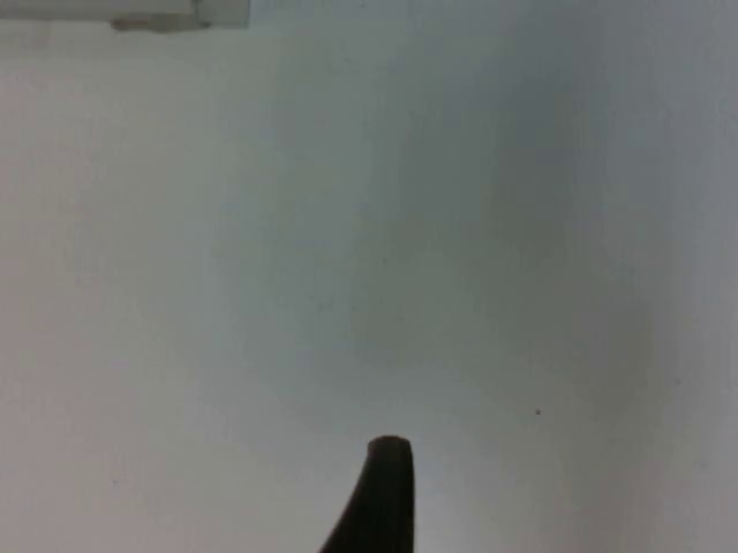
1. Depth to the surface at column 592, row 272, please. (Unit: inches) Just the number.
13.3
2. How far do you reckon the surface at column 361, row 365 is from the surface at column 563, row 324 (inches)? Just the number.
3.9
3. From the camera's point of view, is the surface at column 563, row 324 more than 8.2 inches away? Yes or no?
yes
